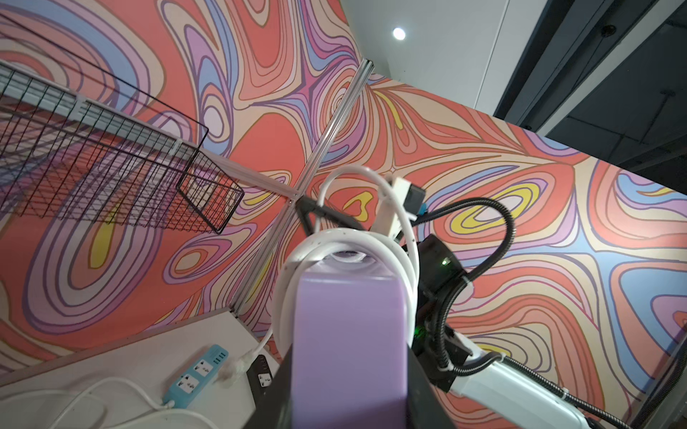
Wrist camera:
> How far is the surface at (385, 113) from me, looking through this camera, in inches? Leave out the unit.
32
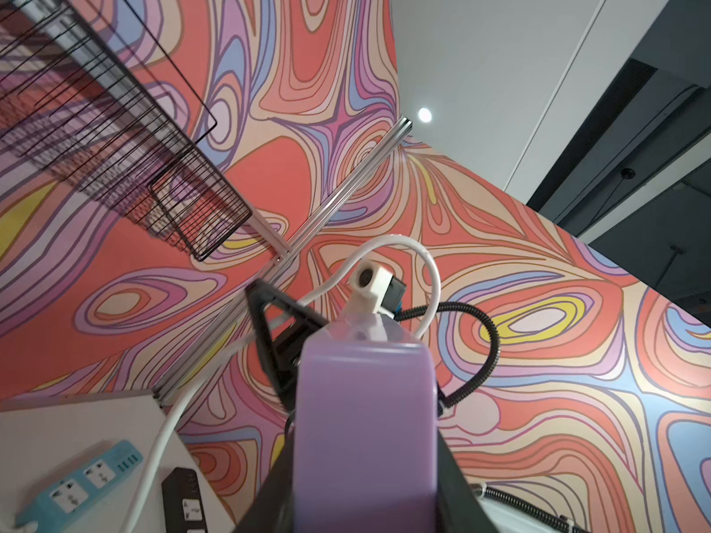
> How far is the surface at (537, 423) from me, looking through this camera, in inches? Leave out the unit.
24
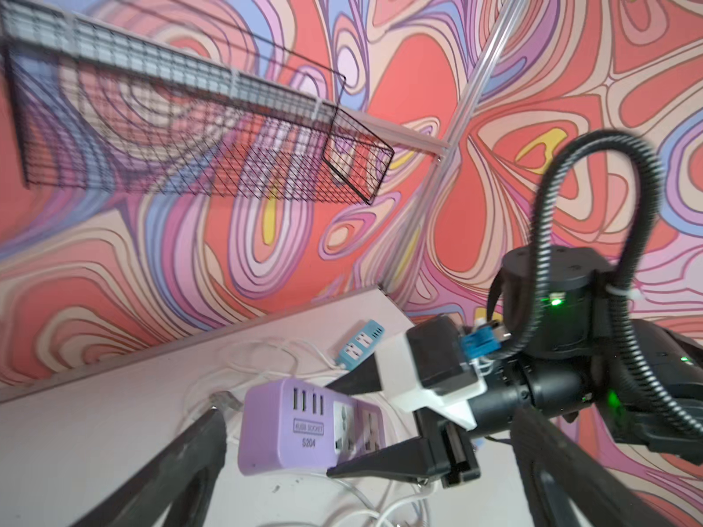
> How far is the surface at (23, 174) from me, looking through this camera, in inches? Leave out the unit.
14
